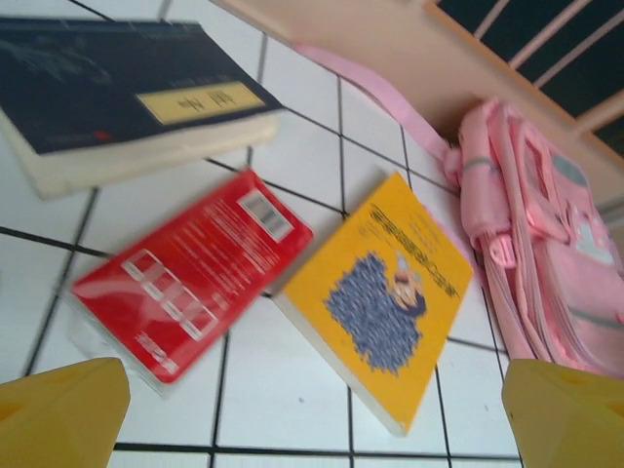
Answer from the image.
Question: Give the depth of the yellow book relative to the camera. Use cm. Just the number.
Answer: 33.1

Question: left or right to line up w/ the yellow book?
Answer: right

